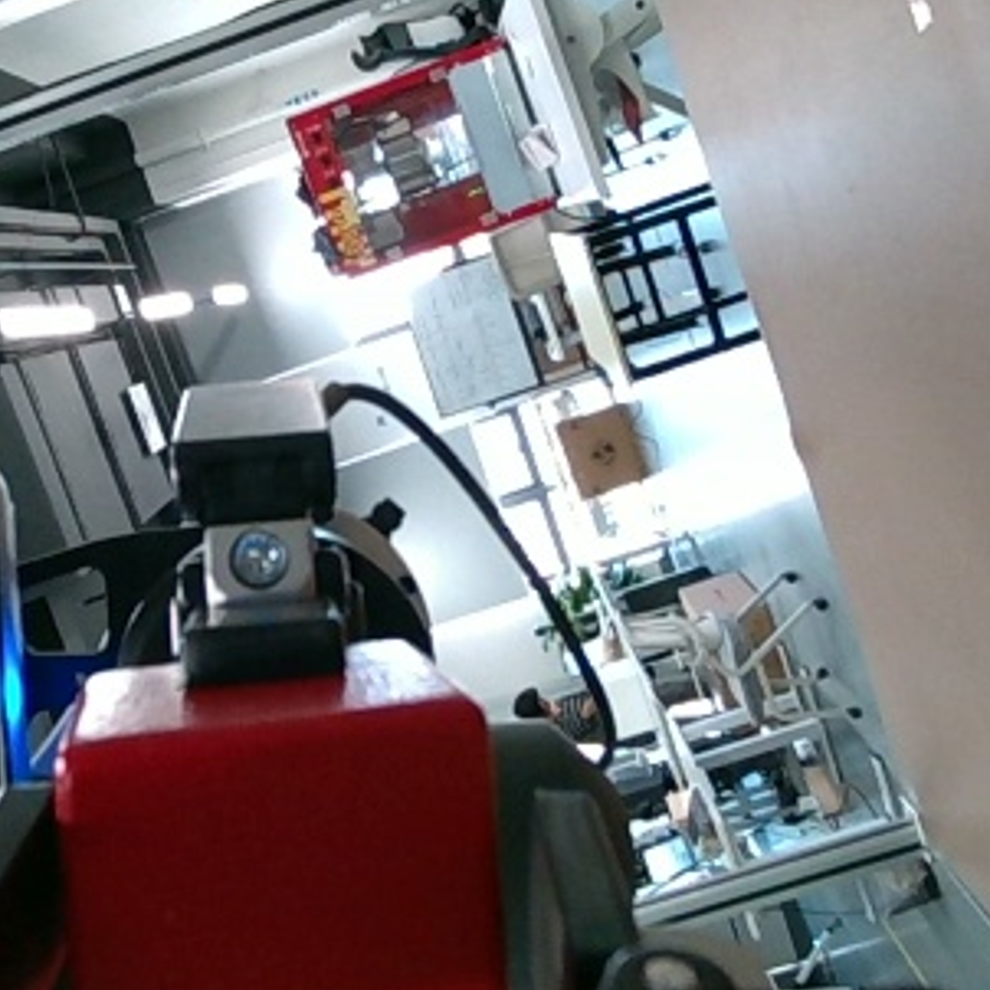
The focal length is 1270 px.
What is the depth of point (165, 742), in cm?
14.3
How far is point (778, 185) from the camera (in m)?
1.259
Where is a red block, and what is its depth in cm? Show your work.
Pixel: (273, 847)
Edges: (65, 923), (497, 892)
Apparent size = sqrt((497 - 65)^2 + (923 - 892)^2) = 433 px
Physical size ≈ 4.9 cm
Depth = focal length * physical size / apparent size = 1270 * 4.9 / 433 = 14.4 cm
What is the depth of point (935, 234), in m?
0.890
